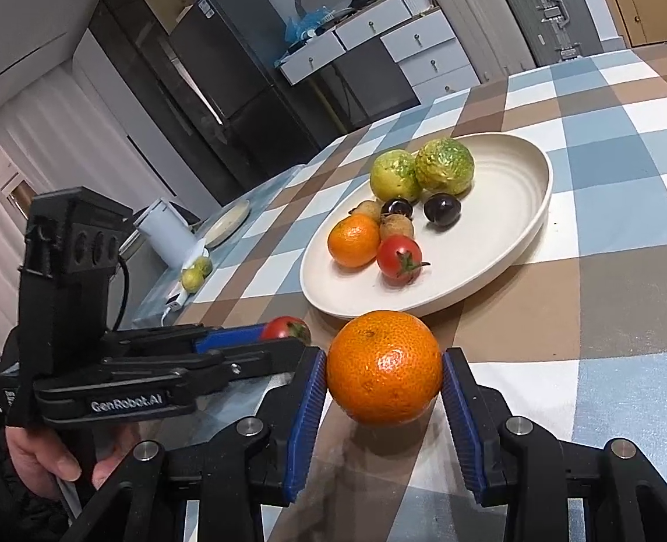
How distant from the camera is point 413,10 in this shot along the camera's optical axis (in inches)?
66.05

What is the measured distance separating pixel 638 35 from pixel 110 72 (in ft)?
17.180

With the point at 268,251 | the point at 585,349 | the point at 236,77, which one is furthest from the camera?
the point at 236,77

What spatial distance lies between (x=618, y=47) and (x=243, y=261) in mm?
3106

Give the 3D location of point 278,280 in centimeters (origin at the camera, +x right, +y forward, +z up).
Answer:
(-6.5, 41.7, -1.1)

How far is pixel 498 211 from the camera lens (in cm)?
26.2

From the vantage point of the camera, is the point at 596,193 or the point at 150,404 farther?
the point at 596,193

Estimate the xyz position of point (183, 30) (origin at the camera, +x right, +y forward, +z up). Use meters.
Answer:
(-1.405, 2.417, 2.072)

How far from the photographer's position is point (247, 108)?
9.216ft

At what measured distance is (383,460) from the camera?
17.5cm

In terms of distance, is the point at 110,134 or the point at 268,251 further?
the point at 110,134

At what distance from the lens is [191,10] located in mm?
2231

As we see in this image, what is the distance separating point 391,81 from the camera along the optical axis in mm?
2666

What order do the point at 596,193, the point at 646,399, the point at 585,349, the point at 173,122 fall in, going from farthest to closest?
1. the point at 173,122
2. the point at 596,193
3. the point at 585,349
4. the point at 646,399

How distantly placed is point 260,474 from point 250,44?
3.030 meters

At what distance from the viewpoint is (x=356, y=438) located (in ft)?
0.641

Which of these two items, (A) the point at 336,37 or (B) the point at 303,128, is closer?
(A) the point at 336,37

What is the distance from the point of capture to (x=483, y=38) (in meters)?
1.586

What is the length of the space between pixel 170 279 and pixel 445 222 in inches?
49.67

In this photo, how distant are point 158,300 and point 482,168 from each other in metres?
1.185

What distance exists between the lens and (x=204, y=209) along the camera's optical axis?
4031mm

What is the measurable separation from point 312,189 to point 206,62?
2.831 meters

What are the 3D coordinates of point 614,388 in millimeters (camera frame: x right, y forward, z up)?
(128, 121, -56)
